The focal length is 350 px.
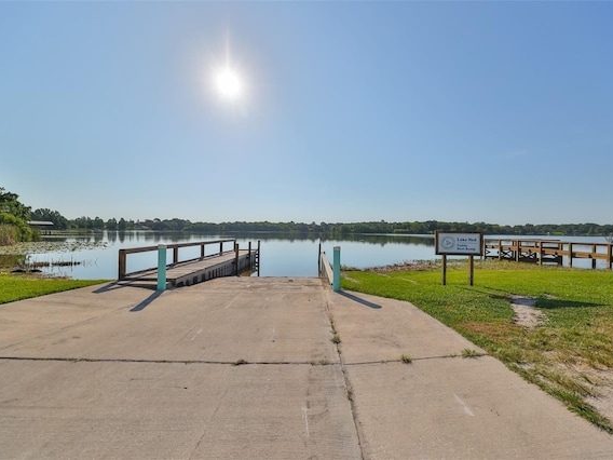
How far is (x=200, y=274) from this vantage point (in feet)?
39.3

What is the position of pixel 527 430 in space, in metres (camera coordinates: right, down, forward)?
(1.55, 1.41, 2.44)

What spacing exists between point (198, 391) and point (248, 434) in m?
0.87

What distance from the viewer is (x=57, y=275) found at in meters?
18.3

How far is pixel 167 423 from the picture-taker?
2.54 m

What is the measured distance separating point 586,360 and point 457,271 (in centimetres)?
1264

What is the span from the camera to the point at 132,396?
9.72 ft

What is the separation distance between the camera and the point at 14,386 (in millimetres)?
3153

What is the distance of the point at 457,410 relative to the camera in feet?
8.90

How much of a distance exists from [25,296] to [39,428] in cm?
612

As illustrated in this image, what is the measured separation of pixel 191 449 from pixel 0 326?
15.3ft

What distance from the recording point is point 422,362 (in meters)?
3.79

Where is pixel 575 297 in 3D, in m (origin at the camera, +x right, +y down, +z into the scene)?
(6.06, 1.52, 7.82)

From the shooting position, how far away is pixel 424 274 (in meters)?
15.8

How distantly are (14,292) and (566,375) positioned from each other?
9983 millimetres

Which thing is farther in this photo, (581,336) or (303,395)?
(581,336)

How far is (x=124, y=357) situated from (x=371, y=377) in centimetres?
272

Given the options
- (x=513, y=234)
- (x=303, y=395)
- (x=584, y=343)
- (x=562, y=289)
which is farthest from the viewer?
(x=513, y=234)

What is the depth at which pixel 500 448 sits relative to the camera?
2.25m

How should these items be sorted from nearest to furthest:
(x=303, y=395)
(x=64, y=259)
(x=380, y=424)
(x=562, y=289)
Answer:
(x=380, y=424)
(x=303, y=395)
(x=562, y=289)
(x=64, y=259)

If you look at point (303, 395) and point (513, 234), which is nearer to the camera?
point (303, 395)

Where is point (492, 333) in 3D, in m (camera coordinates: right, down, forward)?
(2.63, 1.46, 4.92)
